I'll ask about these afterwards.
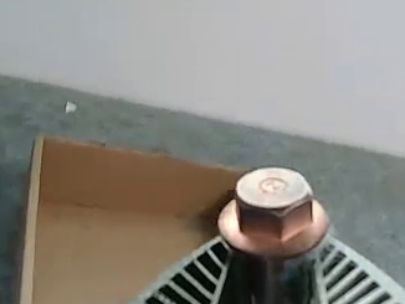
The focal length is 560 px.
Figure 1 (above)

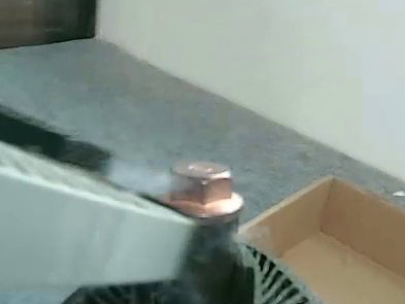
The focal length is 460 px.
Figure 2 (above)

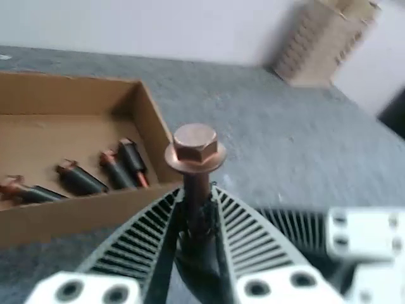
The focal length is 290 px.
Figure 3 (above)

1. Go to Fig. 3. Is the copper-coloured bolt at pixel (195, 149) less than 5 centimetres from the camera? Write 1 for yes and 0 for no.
0
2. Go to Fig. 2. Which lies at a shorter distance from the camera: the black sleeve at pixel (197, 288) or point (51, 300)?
the black sleeve at pixel (197, 288)
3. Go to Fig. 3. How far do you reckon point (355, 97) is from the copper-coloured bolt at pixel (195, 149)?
90.2 centimetres
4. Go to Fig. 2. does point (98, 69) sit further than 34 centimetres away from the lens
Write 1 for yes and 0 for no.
1
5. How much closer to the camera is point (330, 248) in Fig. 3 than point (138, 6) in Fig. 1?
37.7 centimetres
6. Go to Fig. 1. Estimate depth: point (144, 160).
38.0 centimetres
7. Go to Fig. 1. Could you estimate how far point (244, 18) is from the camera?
49.9 centimetres
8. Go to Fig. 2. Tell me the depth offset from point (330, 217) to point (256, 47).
19.9 centimetres
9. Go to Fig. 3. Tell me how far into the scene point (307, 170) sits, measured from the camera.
39.6 centimetres
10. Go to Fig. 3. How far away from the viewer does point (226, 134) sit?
39.5 centimetres
